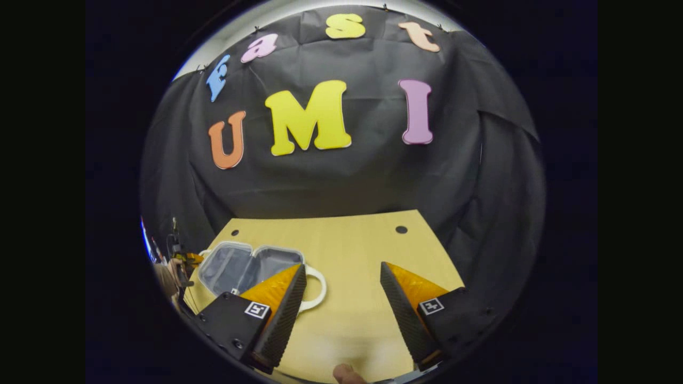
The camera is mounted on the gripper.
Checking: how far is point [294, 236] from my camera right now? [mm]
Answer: 737mm
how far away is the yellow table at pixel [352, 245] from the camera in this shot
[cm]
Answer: 66.6cm
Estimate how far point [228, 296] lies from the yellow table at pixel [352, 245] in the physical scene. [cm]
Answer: 61.0cm
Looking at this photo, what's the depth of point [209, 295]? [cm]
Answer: 40.1cm
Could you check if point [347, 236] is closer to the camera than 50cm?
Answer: no
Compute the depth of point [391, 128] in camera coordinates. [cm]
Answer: 60.6cm
